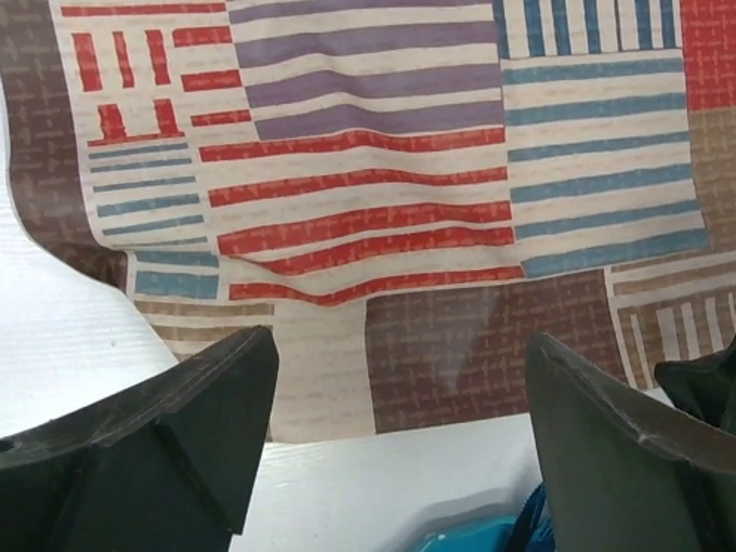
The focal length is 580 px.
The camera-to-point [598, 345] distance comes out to 40 cm.
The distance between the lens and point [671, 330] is 41 cm.
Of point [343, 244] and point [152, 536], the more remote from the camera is point [343, 244].
